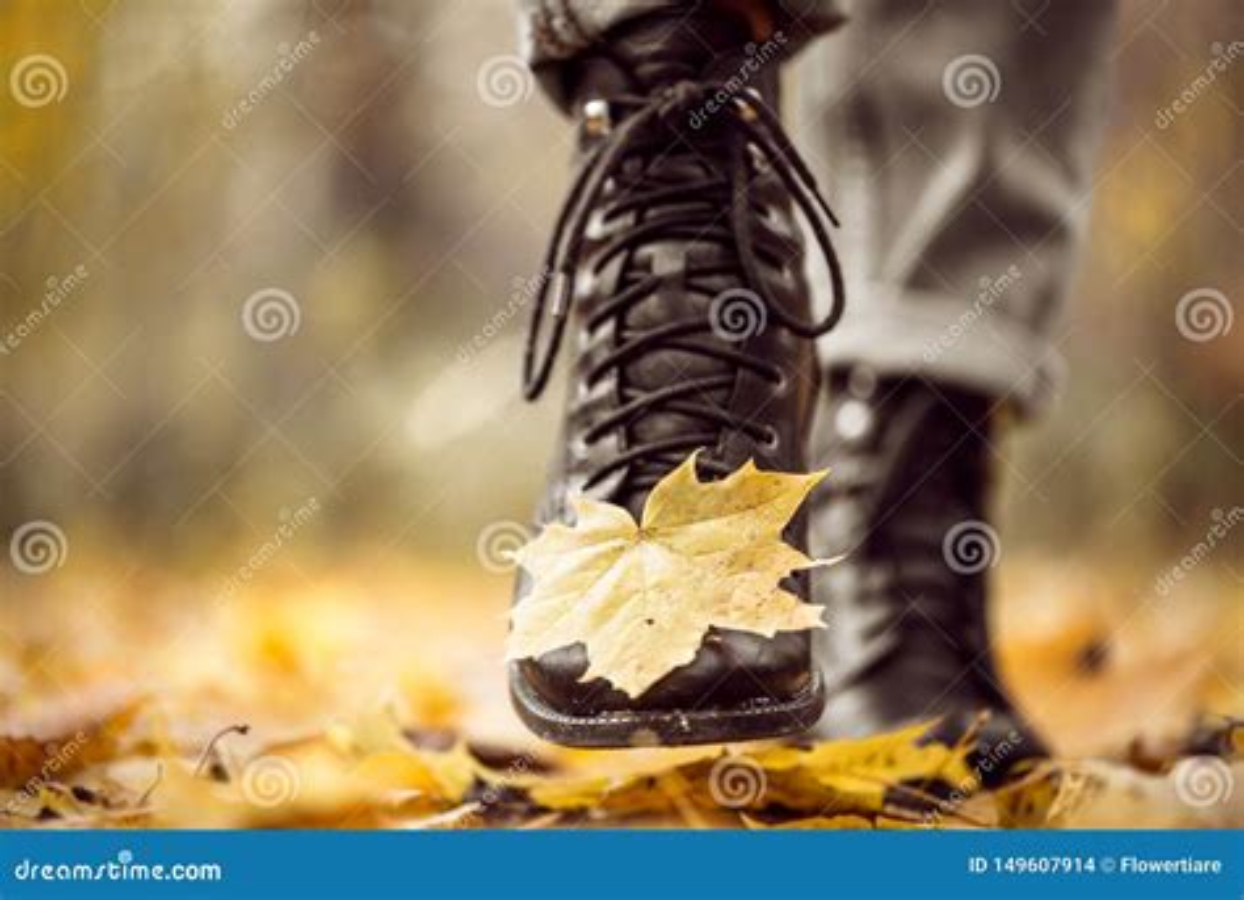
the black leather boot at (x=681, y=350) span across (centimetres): 9.1
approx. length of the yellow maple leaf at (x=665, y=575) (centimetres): 11.2
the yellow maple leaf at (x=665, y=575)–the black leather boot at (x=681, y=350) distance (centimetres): 7.3
